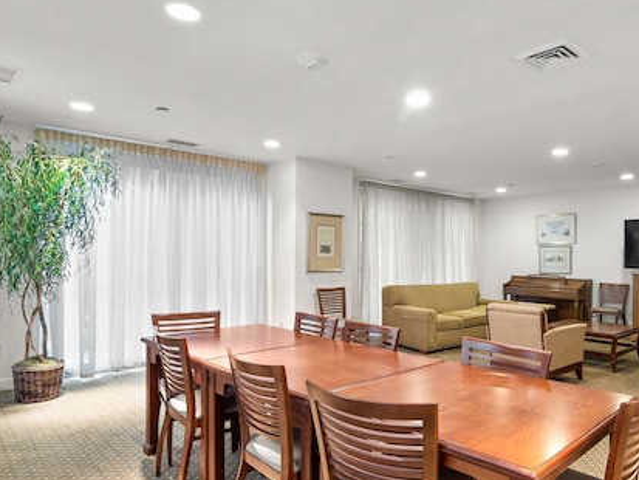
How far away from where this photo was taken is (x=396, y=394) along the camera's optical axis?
194 cm

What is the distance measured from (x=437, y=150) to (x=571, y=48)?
2723mm

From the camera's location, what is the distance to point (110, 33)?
9.05 ft

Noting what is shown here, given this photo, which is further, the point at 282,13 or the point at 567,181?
the point at 567,181

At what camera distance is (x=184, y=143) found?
5.36m

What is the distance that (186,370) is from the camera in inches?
100

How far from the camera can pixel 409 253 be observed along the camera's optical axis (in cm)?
801

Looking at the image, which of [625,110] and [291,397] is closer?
[291,397]

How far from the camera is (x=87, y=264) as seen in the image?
16.8 feet

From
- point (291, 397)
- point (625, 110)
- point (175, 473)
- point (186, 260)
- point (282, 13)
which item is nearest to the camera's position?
point (291, 397)

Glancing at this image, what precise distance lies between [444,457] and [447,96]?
108 inches

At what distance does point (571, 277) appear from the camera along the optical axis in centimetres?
780

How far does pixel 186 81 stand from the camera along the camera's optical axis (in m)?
3.45

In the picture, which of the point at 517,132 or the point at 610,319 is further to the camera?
the point at 610,319

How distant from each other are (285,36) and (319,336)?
1.95 metres

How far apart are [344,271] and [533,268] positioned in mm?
4162

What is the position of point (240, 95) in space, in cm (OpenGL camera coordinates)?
(-57, 108, -369)

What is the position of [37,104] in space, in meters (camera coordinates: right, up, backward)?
(-2.24, 1.08, -4.21)

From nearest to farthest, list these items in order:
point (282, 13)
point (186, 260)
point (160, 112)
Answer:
point (282, 13) < point (160, 112) < point (186, 260)

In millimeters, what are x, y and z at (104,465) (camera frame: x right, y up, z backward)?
(-1338, -1428, -3113)

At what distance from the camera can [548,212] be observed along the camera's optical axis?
8.25 meters

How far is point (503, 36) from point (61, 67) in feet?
9.01

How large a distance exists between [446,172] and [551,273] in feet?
10.7
